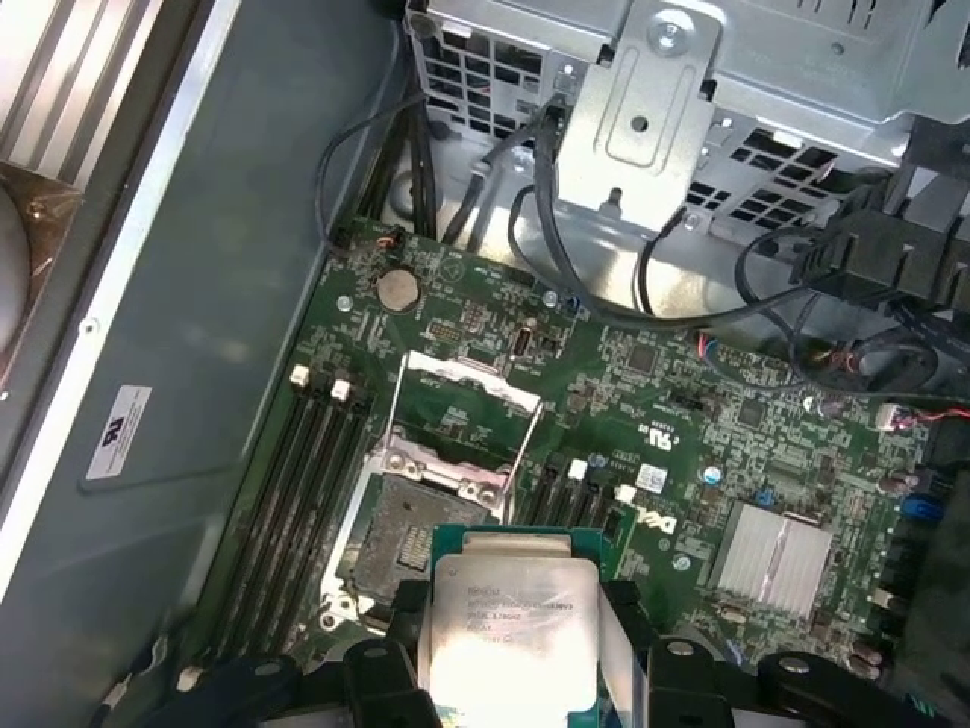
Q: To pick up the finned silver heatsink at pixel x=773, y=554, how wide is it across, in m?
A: ~0.047 m
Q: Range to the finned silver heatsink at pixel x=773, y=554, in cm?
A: ~27.5 cm
